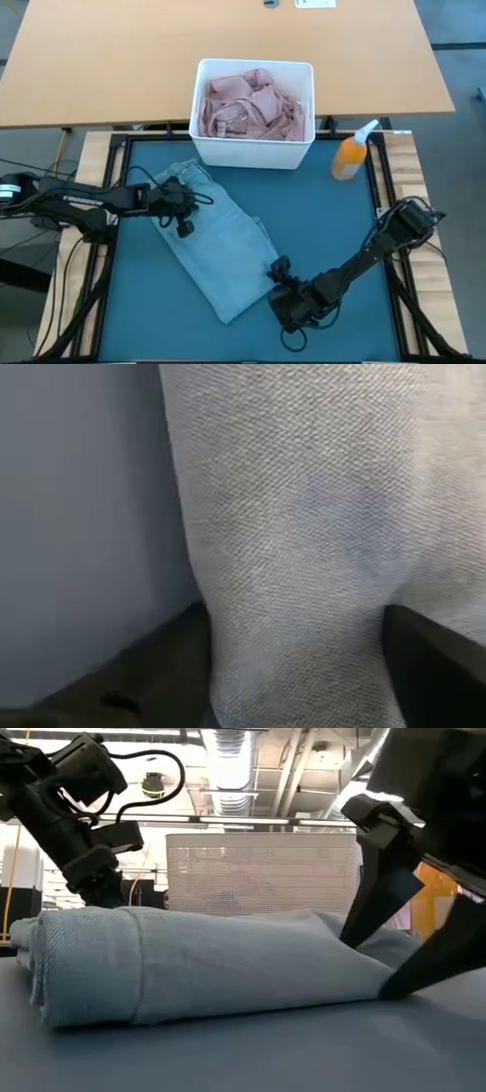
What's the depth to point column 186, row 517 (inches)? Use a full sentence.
In camera coordinates, point column 186, row 517 has a depth of 3.9 inches.
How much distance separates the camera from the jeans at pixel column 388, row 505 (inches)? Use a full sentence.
The jeans at pixel column 388, row 505 appears at a camera distance of 3.9 inches.
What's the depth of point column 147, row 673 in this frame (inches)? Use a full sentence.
The camera sees point column 147, row 673 at a depth of 2.7 inches.
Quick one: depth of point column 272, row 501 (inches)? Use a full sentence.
The camera sees point column 272, row 501 at a depth of 3.7 inches.
